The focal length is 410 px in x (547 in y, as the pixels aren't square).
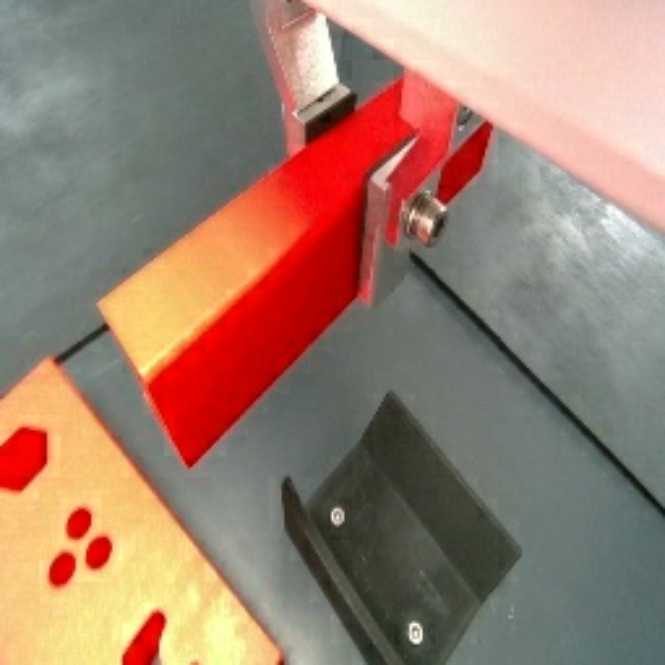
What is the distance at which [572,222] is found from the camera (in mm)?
347

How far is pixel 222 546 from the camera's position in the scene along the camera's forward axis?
0.951ft

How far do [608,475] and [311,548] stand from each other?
0.251 m

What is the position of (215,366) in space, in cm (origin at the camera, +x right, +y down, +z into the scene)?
(-3.0, 0.7, 10.4)

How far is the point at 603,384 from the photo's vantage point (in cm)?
33.5

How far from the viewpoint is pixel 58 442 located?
10.42 inches

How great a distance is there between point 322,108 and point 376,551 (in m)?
0.235

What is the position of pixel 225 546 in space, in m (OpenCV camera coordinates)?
(-0.077, 0.115, 0.290)

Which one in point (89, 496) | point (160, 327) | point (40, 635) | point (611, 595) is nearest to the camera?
point (160, 327)

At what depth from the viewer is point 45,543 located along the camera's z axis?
23.7 cm

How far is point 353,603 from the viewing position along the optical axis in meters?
0.229

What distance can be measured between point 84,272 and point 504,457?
0.372m

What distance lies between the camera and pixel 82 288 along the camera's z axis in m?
0.345

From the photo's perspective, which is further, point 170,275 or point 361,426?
point 361,426

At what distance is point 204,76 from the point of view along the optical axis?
0.382m

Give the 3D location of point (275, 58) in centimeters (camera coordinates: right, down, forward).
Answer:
(-1.7, -6.1, 12.1)

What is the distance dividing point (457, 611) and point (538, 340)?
186 millimetres

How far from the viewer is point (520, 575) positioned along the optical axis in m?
0.294

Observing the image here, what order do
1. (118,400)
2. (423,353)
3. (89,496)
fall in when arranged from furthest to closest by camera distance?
1. (423,353)
2. (118,400)
3. (89,496)

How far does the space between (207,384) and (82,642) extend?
19.2 cm

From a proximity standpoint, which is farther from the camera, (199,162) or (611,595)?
(199,162)

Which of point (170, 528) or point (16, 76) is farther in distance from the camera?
point (16, 76)

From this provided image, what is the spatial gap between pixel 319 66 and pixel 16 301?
32.0cm
